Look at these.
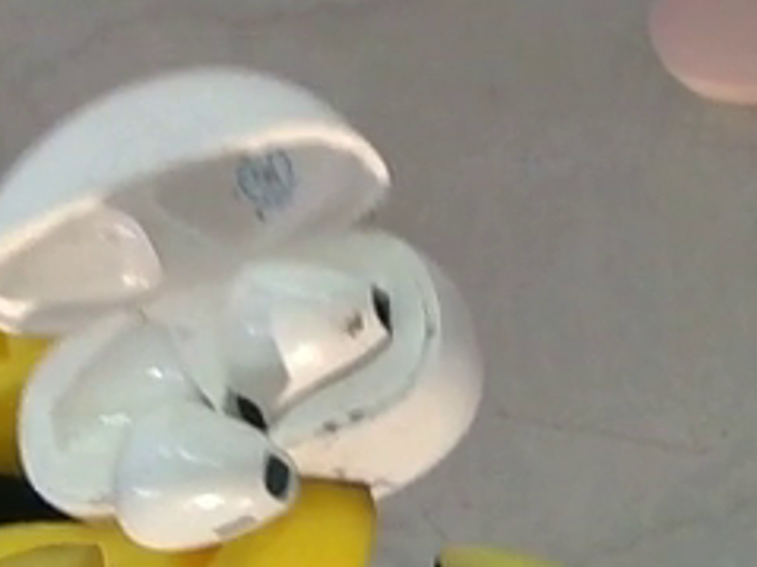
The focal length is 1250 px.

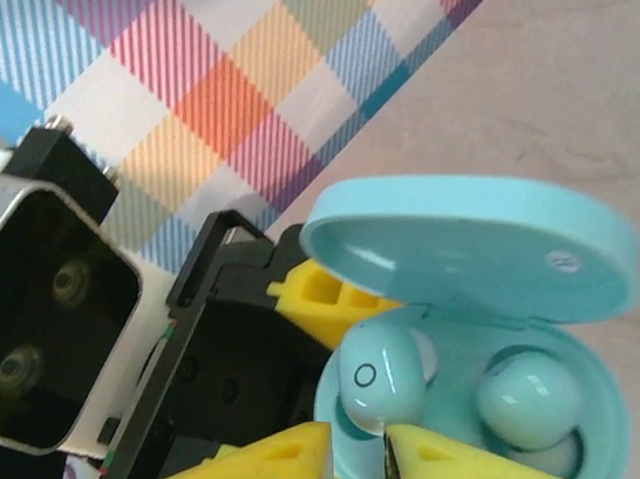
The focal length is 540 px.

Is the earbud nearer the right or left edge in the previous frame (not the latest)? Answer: left
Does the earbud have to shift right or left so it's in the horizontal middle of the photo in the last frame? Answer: left
